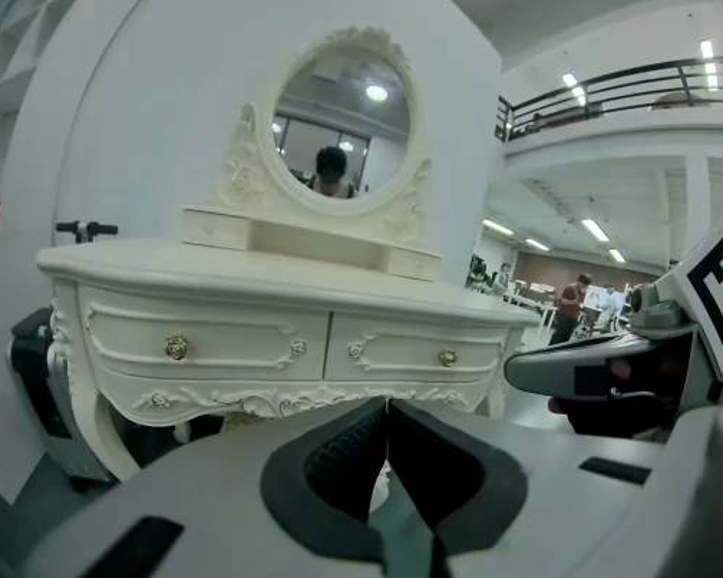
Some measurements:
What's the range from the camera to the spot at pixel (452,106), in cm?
That's 63.6 cm.

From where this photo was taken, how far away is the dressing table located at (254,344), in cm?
The depth is 27.2 cm.

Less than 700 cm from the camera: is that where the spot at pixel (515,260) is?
Yes

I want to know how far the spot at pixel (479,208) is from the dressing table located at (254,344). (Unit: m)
I get 0.926 m.

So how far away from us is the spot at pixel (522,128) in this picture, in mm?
Around 2125 mm.

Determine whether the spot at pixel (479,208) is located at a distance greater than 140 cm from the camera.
No

